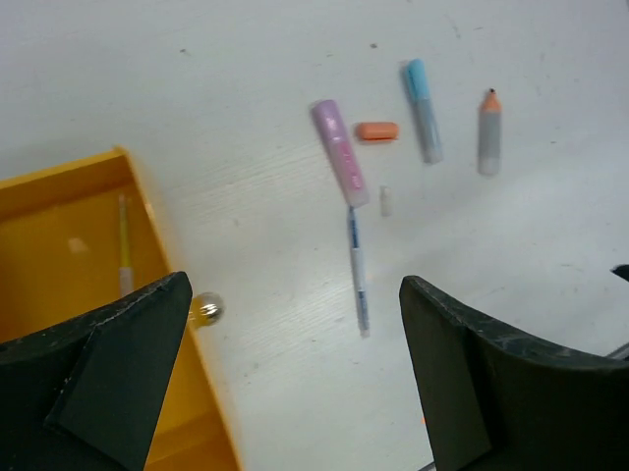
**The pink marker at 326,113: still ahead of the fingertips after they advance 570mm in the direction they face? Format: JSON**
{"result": false}

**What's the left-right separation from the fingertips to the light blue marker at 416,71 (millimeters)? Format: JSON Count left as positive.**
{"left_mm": -124}

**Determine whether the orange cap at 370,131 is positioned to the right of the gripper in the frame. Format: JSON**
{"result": true}

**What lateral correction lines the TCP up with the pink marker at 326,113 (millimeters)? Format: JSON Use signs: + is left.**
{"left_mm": -24}

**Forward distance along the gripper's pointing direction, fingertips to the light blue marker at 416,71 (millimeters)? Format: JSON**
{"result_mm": 334}

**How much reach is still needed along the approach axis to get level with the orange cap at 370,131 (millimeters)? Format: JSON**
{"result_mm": 270}

